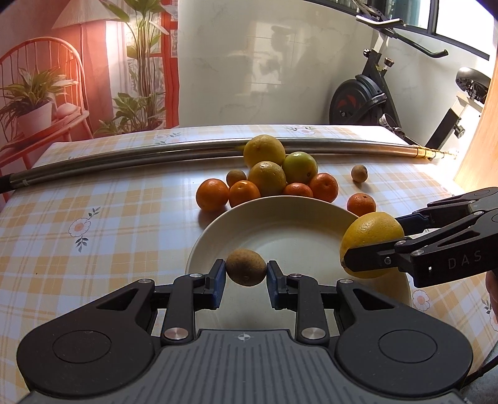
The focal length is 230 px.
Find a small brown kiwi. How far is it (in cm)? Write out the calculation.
Position in the image: (244, 265)
Edge pixels: (245, 249), (245, 286)
Span in the image = 286 - 249 = 37 px
Actual span ~ 2.4 cm
Distance from the camera = focal length * actual span / span in the image = 230 * 2.4 / 37 = 14.9 cm
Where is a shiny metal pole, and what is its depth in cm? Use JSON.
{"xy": [227, 148], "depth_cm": 33.7}
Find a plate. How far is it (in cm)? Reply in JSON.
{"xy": [298, 232], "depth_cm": 24.0}
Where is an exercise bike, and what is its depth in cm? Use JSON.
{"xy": [362, 100], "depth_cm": 106.5}
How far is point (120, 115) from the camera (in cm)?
82.1
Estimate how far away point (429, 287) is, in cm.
18.9
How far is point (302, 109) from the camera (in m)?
1.468
